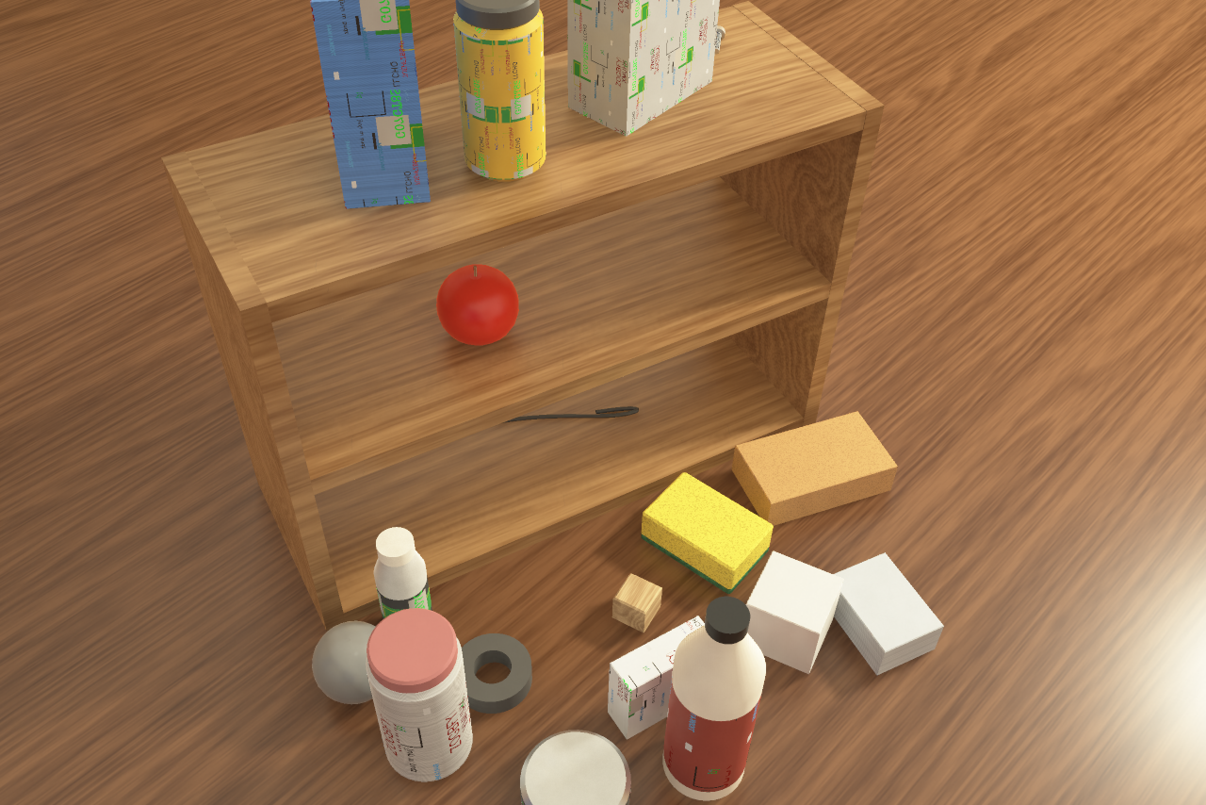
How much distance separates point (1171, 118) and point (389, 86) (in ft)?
4.152

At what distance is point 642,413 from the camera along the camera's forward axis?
3.912 ft

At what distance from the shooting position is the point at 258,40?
5.650ft

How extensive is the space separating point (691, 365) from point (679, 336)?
0.233 meters

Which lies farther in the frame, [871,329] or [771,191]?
[871,329]

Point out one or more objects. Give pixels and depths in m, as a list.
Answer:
- bottle (713,703): 0.822 m

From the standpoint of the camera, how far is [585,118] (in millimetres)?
921

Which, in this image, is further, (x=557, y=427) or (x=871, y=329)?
(x=871, y=329)

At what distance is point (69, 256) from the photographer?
4.506 ft

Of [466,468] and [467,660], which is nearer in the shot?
[467,660]

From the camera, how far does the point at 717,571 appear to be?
1052 mm

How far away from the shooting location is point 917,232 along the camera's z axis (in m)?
1.435

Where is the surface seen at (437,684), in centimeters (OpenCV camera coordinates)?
(-11.8, 20.1, 84.1)

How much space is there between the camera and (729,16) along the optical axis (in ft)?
3.404

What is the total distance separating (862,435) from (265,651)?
588mm

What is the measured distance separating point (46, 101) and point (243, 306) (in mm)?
1047

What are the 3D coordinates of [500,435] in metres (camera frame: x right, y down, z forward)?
(-0.101, 0.032, 1.168)

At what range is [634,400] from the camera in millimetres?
1205
